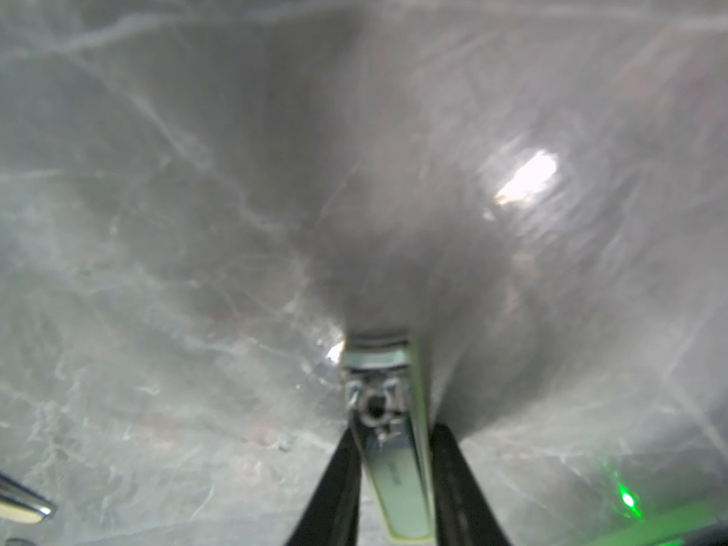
Query: Determine whether the spot at column 463, row 460 is located at a distance greater than 50 mm from the camera.
Result: yep
Query: So how far away from us is the spot at column 305, row 319 in this picture?
Result: 77 mm
Query: The spot at column 368, row 224 and the spot at column 84, row 116: distance?
Result: 55 mm
Query: Along the viewing direction, how far away is the spot at column 437, row 258?
Result: 67 mm
Query: What's the range from the camera to the spot at column 48, row 215?
Result: 71 mm
